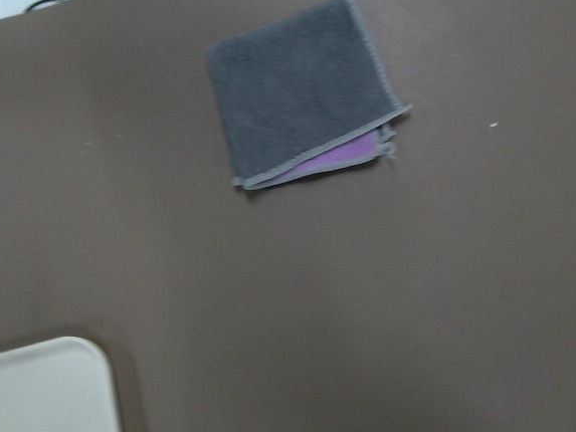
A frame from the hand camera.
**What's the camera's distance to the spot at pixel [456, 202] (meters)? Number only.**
0.332

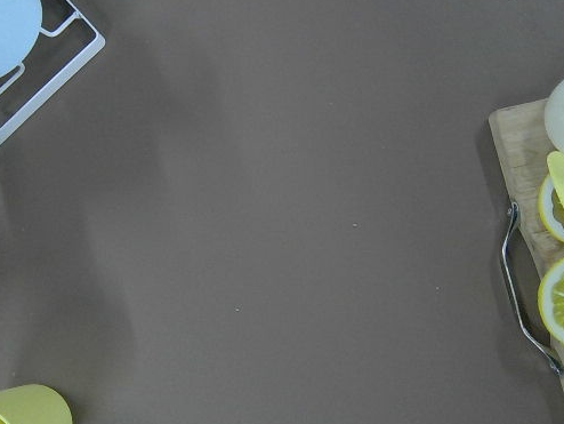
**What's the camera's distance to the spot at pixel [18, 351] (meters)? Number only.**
0.377

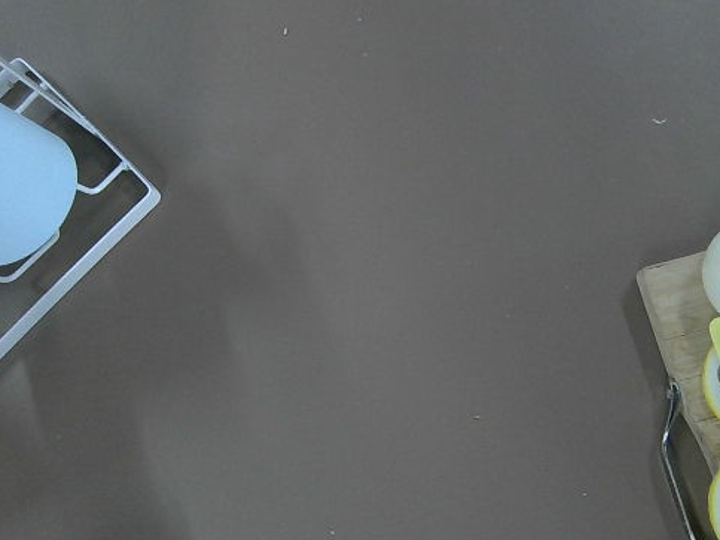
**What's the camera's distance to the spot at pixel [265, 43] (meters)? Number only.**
0.442

